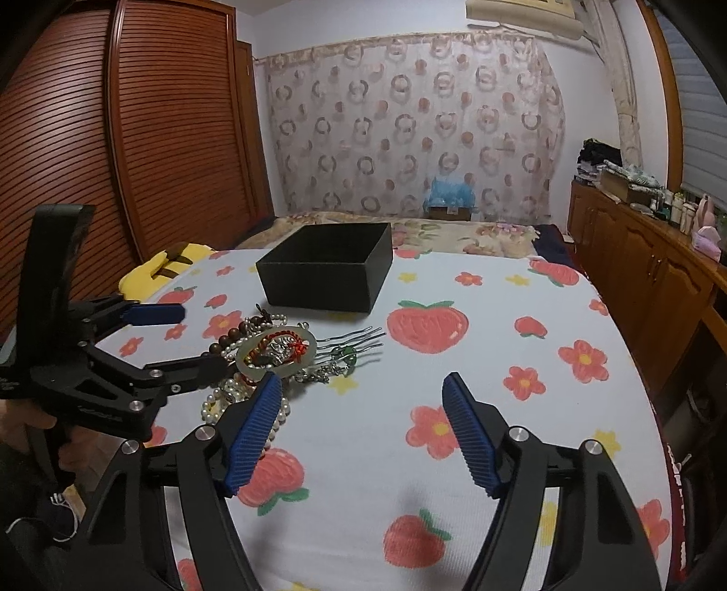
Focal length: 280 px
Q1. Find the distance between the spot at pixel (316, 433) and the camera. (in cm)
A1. ~18.0cm.

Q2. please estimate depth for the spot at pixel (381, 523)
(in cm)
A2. ~12.3cm.

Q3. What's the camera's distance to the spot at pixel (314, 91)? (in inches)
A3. ~67.2in.

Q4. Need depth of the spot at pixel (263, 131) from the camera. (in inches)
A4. ~77.9in.

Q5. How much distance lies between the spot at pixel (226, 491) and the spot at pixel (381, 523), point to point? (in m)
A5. ~0.111m.

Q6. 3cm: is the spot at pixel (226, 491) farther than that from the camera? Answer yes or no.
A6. Yes.

